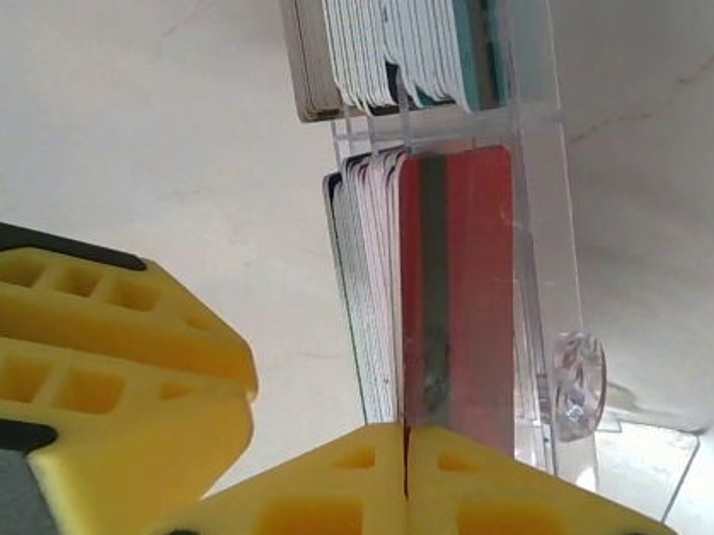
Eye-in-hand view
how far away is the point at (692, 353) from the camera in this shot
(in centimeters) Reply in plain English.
The point at (692, 353) sits about 18.9 cm away.
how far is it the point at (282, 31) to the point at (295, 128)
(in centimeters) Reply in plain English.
The distance is about 3.7 cm.
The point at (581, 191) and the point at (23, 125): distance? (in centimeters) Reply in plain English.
Best guess: 33.6 cm.
